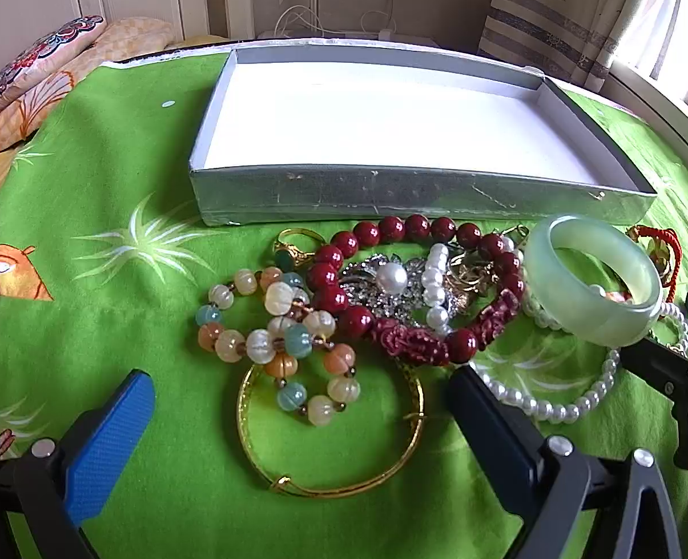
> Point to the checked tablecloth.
Can't see any checked tablecloth.
> What's the distance from my viewpoint to the sparkly pearl brooch in centimeters? Round it. Write numbers in words.
Thirteen centimetres.
> Point to a grey box.
[416, 196]
